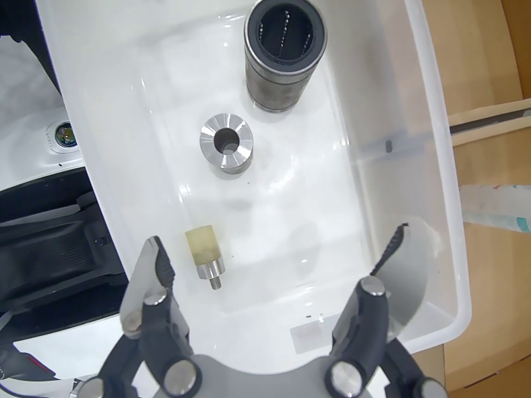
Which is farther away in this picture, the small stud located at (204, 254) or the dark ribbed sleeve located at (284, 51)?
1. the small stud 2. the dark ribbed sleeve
1
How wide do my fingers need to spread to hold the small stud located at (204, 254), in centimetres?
2.6 centimetres
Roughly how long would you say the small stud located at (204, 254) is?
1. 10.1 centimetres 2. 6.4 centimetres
2
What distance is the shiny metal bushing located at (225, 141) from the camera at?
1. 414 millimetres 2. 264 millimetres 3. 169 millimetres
3
